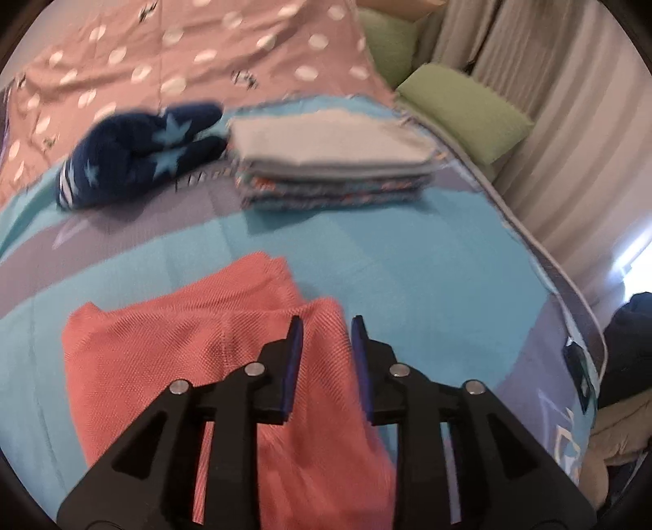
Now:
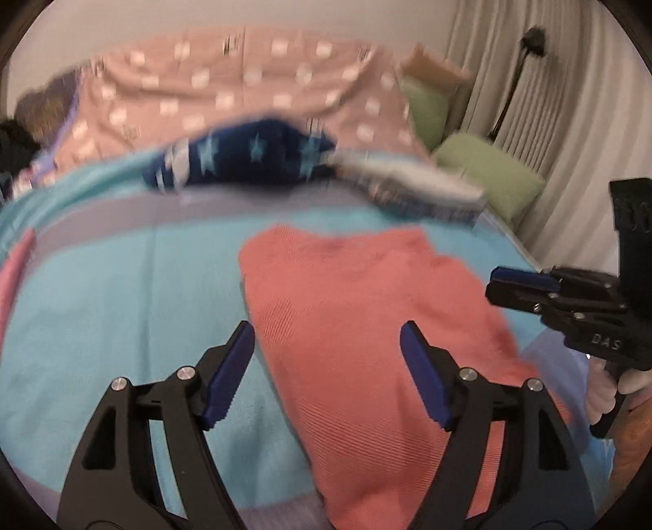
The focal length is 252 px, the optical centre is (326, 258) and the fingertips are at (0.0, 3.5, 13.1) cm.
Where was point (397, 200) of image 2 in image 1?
[269, 194]
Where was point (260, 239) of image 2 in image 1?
[72, 322]
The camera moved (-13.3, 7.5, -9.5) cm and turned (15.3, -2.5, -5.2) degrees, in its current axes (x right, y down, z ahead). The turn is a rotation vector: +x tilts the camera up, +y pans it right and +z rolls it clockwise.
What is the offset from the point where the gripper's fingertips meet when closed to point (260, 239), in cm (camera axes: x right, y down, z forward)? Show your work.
In image 1: (72, 322)
Lens distortion: too large to triangulate
Estimated depth ≈ 20.9 cm
Right of the camera ≈ -5.7 cm
Down from the camera ≈ -1.5 cm
From the fingertips = (right, down, depth) - fingertips = (-5.7, -1.5, 20.9) - (0.0, 3.5, 13.1) = (-5.7, -5.0, 7.8) cm
Between the fingers? no
